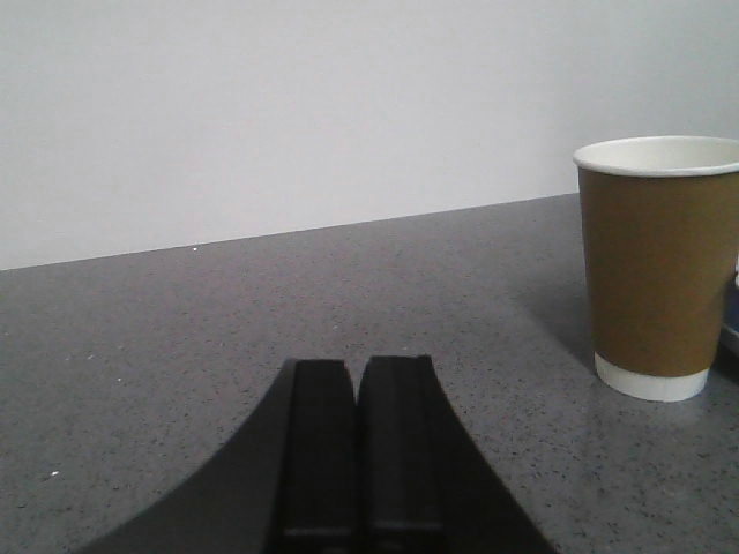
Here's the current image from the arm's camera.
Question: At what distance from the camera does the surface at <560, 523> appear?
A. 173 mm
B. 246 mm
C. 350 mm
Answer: B

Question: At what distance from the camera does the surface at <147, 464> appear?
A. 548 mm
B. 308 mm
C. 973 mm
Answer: B

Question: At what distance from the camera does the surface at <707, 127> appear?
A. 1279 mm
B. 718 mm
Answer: B

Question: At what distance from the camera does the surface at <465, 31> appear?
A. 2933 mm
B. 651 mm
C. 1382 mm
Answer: B

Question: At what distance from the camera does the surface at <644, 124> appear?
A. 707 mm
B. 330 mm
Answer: A

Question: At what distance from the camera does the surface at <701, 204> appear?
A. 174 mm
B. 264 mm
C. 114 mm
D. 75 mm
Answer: B

